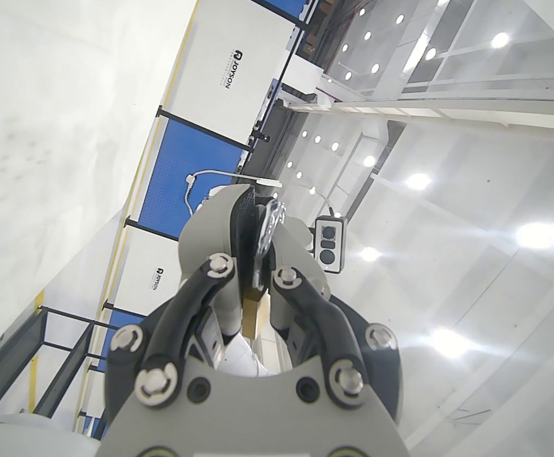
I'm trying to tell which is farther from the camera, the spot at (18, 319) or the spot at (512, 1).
The spot at (512, 1).
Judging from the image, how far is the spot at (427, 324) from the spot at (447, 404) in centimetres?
125cm.
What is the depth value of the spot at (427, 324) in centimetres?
443cm.
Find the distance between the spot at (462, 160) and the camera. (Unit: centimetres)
430cm.
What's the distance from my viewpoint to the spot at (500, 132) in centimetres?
393cm.
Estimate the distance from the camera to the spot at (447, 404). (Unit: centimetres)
421cm.
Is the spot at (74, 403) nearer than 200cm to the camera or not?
No.
